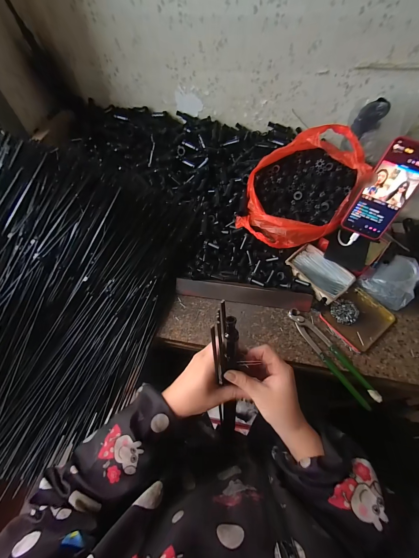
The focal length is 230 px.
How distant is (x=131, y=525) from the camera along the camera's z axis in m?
0.205

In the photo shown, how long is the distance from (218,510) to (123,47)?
95.6 cm

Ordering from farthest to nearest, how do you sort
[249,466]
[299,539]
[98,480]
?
[249,466] > [98,480] > [299,539]

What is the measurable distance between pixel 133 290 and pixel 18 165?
34.3 centimetres

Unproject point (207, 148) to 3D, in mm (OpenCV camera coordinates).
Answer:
(-7, -381, 657)

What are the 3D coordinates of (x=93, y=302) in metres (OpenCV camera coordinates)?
(-0.221, 0.044, 0.429)

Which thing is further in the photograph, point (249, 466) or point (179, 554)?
point (249, 466)

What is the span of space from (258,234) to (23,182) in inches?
19.19

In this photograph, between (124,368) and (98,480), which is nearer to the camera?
(98,480)

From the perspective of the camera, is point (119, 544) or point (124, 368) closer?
point (119, 544)

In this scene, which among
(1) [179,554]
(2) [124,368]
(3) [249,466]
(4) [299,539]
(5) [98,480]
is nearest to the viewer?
(1) [179,554]

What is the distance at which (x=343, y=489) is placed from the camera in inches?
9.59

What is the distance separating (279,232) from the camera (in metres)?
0.480

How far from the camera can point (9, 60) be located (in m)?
0.569

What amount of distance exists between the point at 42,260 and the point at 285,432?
0.483 m

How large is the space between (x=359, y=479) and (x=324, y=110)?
2.641ft

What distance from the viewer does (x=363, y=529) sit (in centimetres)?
22.8

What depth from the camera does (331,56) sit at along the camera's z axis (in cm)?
54.4

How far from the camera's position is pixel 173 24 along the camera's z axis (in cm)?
54.6

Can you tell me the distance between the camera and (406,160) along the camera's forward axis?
385 millimetres

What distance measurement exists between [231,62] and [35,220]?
0.613 meters

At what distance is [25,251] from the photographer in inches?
16.46

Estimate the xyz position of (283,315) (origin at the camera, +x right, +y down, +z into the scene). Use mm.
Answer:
(153, 76, 471)
